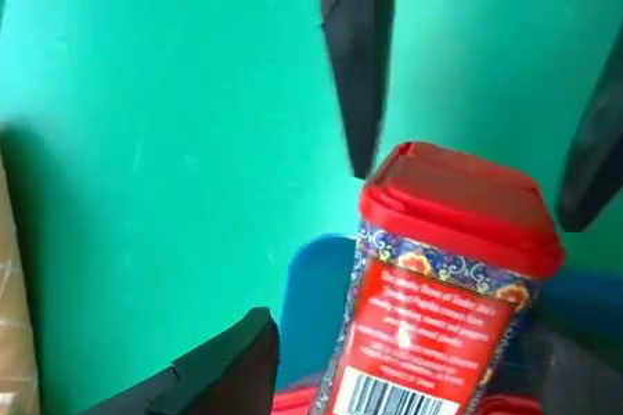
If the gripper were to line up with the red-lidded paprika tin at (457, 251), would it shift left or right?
right
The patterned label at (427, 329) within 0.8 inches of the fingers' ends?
yes
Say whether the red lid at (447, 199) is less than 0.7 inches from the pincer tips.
no
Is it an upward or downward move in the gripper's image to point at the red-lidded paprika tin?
up
